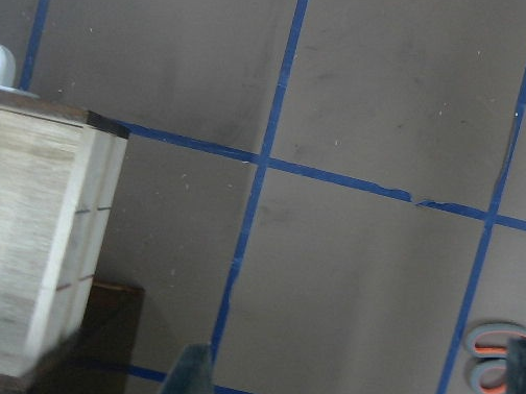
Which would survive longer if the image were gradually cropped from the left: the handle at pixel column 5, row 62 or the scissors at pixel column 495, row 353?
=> the scissors
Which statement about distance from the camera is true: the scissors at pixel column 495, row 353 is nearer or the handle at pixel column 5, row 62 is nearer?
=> the handle is nearer
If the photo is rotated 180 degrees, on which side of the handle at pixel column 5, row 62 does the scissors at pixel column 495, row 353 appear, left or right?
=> left
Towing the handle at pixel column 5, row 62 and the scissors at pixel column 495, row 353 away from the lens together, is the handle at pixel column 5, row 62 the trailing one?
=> yes
